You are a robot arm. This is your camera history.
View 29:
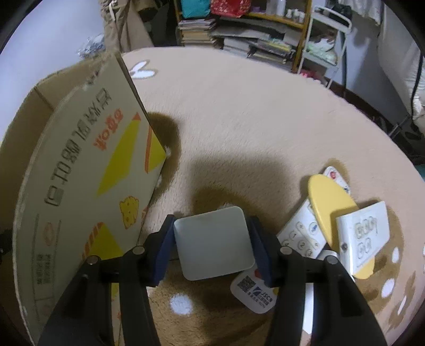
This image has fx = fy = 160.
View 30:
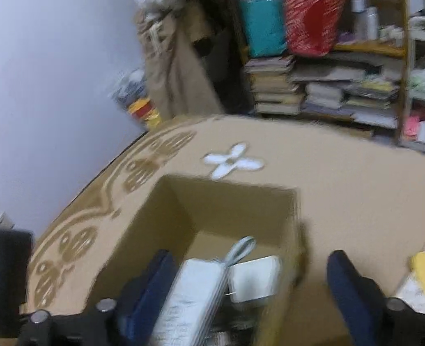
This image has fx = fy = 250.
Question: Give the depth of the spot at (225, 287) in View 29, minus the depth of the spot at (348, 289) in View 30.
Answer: 2.9 centimetres

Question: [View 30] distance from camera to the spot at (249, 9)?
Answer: 80.1 centimetres

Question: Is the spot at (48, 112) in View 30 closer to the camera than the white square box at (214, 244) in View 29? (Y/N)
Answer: N

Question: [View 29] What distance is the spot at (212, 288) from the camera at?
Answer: 10.7 centimetres

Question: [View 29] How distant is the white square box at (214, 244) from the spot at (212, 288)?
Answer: 4.5 centimetres

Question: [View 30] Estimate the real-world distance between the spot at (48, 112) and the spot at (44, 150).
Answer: 17.2 centimetres

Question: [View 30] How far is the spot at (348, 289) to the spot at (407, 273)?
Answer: 20.8 centimetres

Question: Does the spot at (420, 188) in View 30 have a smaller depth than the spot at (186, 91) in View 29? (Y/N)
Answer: N

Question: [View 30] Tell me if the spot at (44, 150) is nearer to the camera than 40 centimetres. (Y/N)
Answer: N

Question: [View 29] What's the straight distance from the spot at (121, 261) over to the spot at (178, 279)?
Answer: 6.5 centimetres

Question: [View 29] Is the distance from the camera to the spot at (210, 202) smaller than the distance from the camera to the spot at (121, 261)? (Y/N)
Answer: N

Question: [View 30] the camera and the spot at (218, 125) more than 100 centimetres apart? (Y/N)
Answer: N

